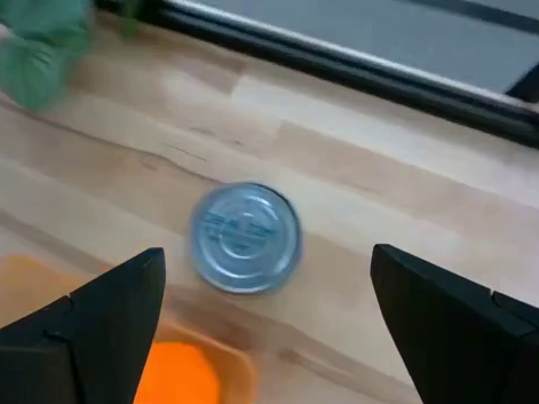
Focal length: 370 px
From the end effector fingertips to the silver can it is sixteen centimetres.
